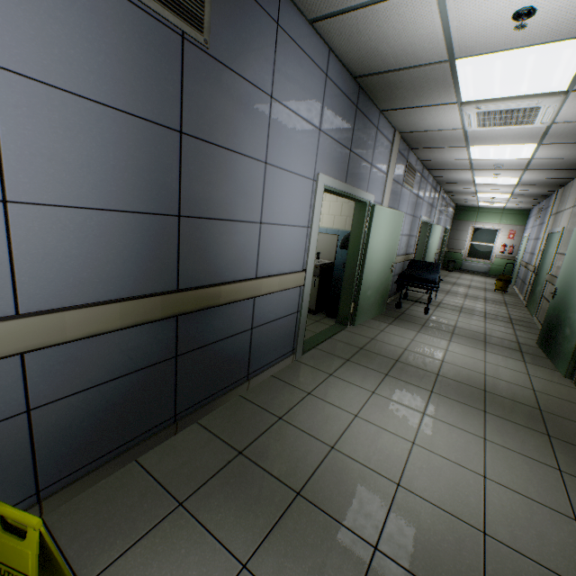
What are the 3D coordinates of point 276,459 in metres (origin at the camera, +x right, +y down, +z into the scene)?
(-0.08, 1.23, 2.07)

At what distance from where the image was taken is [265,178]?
243 cm

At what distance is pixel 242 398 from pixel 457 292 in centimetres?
897

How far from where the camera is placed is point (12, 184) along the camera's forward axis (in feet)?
3.85

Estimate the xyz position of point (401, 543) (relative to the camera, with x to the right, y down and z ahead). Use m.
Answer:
(0.63, 1.42, 1.61)

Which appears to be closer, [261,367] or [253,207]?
[253,207]

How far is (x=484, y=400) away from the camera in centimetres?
315

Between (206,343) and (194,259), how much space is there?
2.26ft

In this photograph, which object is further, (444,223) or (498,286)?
(444,223)

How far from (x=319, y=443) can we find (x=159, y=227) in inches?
77.3

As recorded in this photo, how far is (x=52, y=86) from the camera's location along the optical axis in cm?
121

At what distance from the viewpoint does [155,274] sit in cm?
178

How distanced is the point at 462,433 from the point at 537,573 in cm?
109

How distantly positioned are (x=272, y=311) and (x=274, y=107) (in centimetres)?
181

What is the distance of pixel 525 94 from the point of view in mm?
3195

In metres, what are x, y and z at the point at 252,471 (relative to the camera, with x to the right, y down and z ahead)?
(-0.24, 1.24, 1.95)

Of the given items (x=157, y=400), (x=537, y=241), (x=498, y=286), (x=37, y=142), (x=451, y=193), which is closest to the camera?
(x=37, y=142)

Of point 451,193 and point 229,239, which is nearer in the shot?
point 229,239

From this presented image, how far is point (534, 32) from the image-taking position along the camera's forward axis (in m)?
2.24

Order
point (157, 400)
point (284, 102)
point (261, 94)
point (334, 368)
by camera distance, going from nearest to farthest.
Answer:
point (157, 400) < point (261, 94) < point (284, 102) < point (334, 368)

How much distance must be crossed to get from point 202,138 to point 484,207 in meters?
16.1

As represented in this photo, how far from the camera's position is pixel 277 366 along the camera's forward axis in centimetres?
324

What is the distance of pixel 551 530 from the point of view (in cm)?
177
